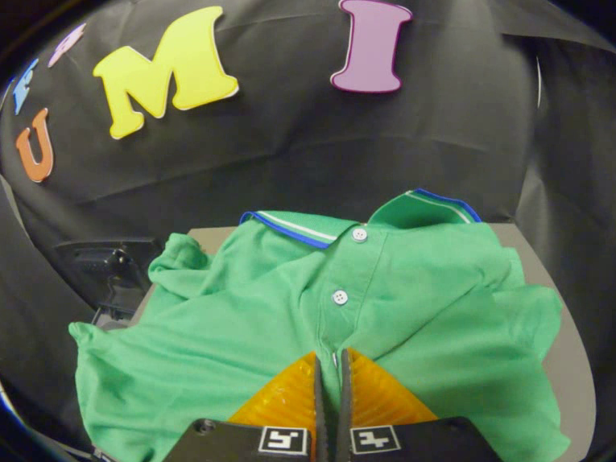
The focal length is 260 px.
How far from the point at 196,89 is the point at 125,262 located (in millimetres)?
414

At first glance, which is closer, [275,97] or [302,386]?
[302,386]

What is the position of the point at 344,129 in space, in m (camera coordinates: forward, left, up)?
(0.507, -0.070, 0.247)

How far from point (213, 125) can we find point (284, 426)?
1.952ft

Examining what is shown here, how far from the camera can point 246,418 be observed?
0.225ft

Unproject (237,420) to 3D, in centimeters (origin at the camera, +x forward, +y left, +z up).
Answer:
(6.6, 2.9, -7.7)

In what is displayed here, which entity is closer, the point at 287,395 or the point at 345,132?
the point at 287,395

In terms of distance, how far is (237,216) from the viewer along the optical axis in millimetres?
688

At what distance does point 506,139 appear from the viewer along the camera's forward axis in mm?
412

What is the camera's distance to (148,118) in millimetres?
469

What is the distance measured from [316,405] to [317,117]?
1.772ft

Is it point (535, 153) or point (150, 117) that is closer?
point (535, 153)

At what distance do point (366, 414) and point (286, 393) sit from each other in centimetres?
3.6

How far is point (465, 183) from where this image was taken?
1.727 feet

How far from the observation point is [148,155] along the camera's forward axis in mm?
544

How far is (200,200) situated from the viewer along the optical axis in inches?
25.53

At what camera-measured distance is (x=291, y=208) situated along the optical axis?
0.667 metres

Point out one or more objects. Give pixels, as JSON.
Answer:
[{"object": "table", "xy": [575, 373]}, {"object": "shirt", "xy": [263, 323]}]
